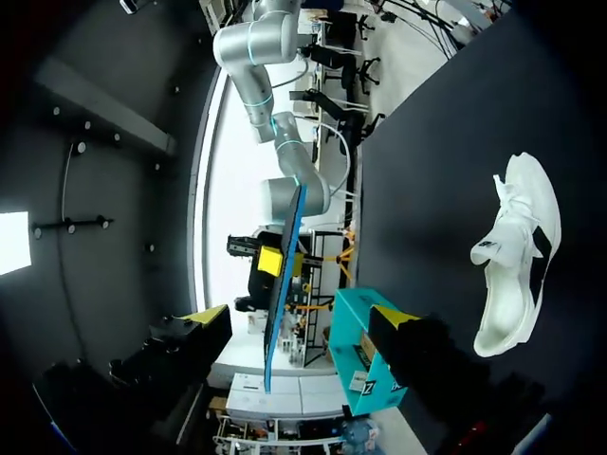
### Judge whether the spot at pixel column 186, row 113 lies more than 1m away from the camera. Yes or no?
yes

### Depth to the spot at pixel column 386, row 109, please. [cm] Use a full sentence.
Seen from the camera, the spot at pixel column 386, row 109 lies at a depth of 199.1cm.

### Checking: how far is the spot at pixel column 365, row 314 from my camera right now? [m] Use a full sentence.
The range from the camera to the spot at pixel column 365, row 314 is 0.529m.

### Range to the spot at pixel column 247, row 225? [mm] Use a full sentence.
Relative to the camera, the spot at pixel column 247, row 225 sits at a depth of 3218mm.

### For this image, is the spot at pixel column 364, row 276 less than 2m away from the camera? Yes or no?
yes

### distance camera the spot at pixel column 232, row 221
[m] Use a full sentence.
Measured from the camera, the spot at pixel column 232, row 221 is 3.211m away.

